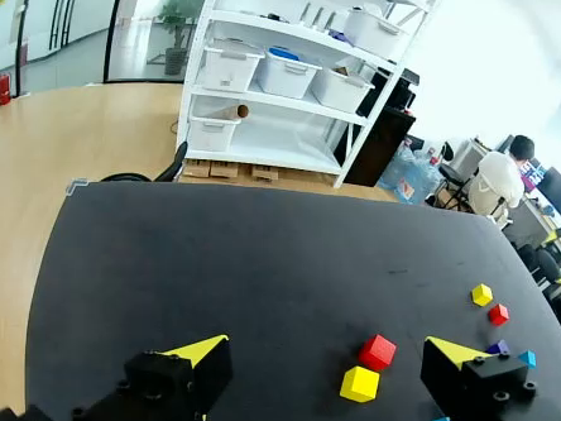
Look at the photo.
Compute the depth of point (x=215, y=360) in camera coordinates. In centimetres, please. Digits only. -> 8.9
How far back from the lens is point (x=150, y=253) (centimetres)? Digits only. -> 31.4
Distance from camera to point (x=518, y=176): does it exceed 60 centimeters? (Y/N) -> Y
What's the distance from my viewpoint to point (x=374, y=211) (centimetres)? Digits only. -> 51.8
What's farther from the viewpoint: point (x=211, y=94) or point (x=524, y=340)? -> point (x=211, y=94)
